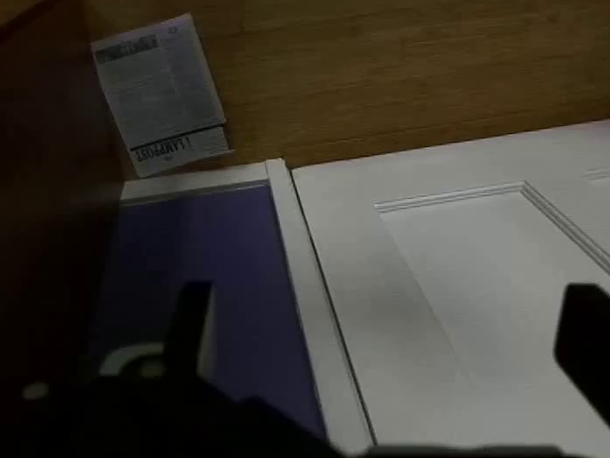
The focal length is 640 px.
Compute the norm of the vector from the surface at (x=88, y=221) to the surface at (x=569, y=95). Answer in m. Round it. Number only.

1.0

So how far away from us is the surface at (x=262, y=187) in this picture? Answer in m. Round it. Number only.

1.3

What is the distance between the surface at (x=471, y=147) and the surface at (x=262, y=187), measured point to point? Answer in m. Round it. Number only.

0.5

